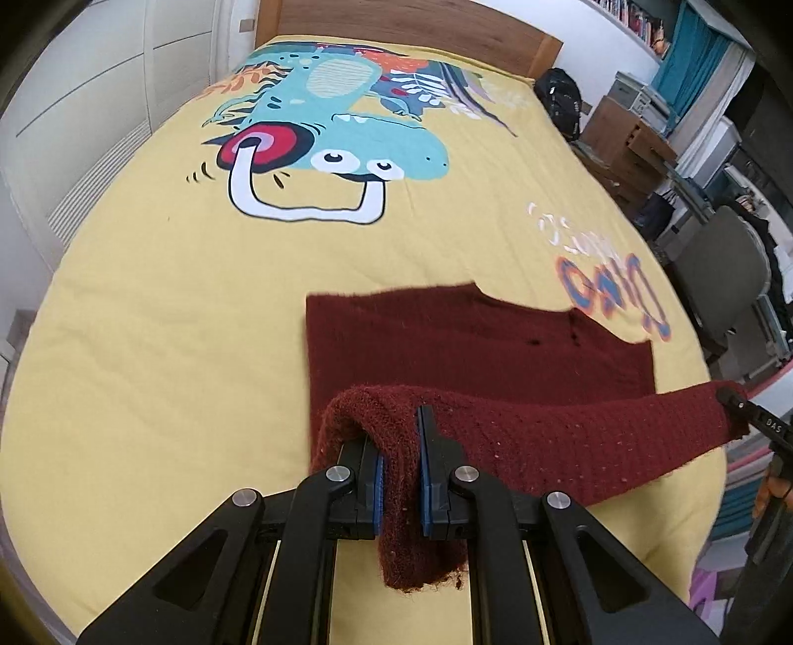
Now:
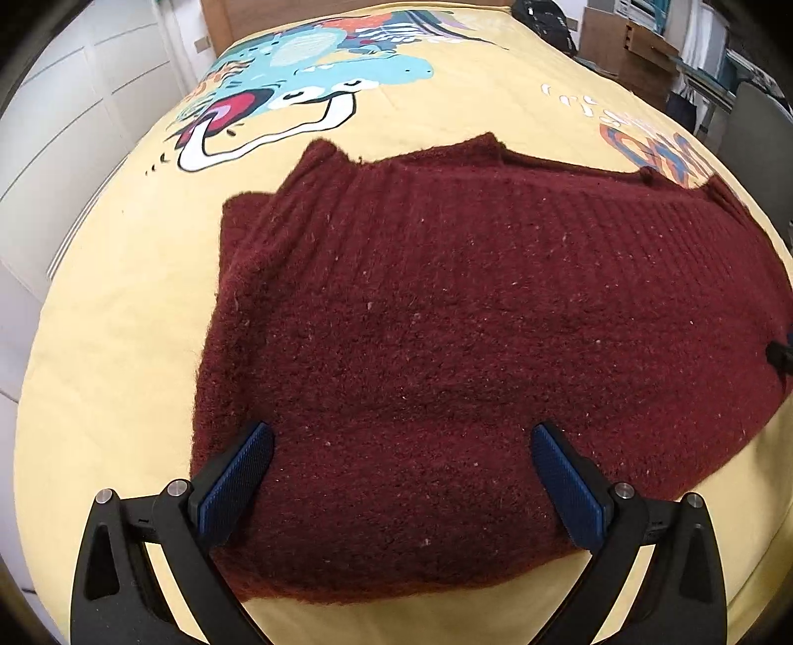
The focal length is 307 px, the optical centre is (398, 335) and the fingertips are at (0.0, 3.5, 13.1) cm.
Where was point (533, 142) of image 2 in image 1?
[500, 273]
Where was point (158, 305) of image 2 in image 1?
[233, 341]
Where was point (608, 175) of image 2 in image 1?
[544, 316]
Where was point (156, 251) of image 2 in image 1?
[222, 288]
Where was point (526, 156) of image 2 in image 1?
[491, 298]
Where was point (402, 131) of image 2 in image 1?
[415, 244]
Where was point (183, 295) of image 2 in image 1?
[257, 341]
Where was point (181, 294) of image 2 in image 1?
[257, 341]
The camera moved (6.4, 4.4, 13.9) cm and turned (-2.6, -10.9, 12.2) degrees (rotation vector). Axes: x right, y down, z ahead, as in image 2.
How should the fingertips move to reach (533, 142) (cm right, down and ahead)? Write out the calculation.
In image 1: (500, 273)
Lens distortion: too large to triangulate
Depth by eye ~ 22.4 cm
Right of the camera ~ 12.5 cm
Down from the camera ~ -18.0 cm
From the fingertips = (right, down, depth) - fingertips = (12.5, -18.0, 22.4) - (0.0, 3.5, 13.1) = (12.5, -21.5, 9.3) cm
Between the fingers? no
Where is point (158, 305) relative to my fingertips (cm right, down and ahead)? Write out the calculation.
In image 1: (233, 341)
Lens distortion: too large to triangulate
Depth by eye ~ 17.2 cm
Right of the camera ~ -17.5 cm
Down from the camera ~ -2.2 cm
From the fingertips = (right, down, depth) - fingertips = (-17.5, -2.2, 17.2) - (0.0, 3.5, 13.1) = (-17.5, -5.7, 4.1) cm
Between the fingers? no
